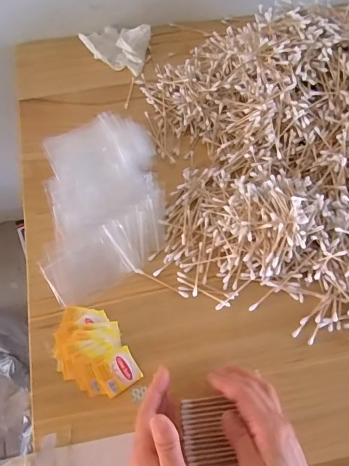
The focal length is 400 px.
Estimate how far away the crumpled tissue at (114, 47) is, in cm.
71.8
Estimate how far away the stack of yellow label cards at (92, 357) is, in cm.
46.8
